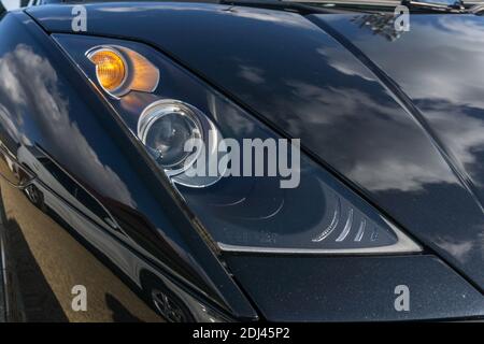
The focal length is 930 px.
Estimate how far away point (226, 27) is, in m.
1.392
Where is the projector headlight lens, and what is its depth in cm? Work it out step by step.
Pixel: (170, 133)
Edges: (160, 101), (181, 172)
Size in pixels = sqrt((181 - 160)^2 + (172 - 101)^2) = 74 px
True size: about 9.4 cm
Distance from the camera = focal length * true size / size in pixels = 930 * 9.4 / 74 = 118.1 cm
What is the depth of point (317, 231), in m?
1.116
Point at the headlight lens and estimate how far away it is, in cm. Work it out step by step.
Pixel: (242, 196)
Edges: (55, 38), (416, 251)
Size in pixels = sqrt((416 - 55)^2 + (251 - 38)^2) = 419 px
True size: about 51.2 cm
Distance from the camera = focal length * true size / size in pixels = 930 * 51.2 / 419 = 113.6 cm
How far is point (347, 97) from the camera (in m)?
1.271
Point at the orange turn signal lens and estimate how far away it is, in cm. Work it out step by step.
Pixel: (109, 69)
Edges: (100, 49), (117, 88)
Size in pixels = sqrt((117 - 100)^2 + (88 - 49)^2) = 43 px
True size: about 5.7 cm
Distance from the camera = focal length * true size / size in pixels = 930 * 5.7 / 43 = 123.3 cm
